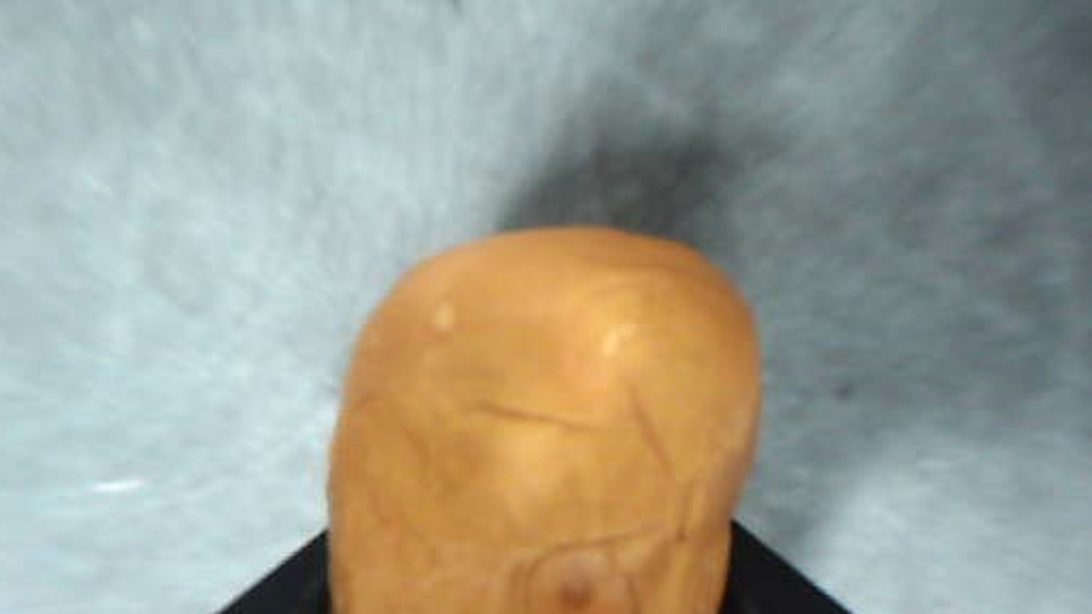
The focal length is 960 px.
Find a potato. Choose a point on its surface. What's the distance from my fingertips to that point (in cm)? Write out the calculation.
Where the fingertips would meet: at (529, 553), depth: about 12.3 cm
Potato: at (550, 456), depth: about 9.3 cm
Forward = object depth - fingertip depth = 9.3 - 12.3 = -3.0 cm
Right of the fingertips: about 0.2 cm
Down from the fingertips: about -1.7 cm
Distance = sqrt(forward^2 + right^2 + down^2) = sqrt((-3.0)^2 + 0.2^2 + (-1.7)^2) = 3.5 cm
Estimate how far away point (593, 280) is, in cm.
9.8
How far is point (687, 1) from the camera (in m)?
0.131
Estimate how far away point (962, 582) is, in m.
0.150
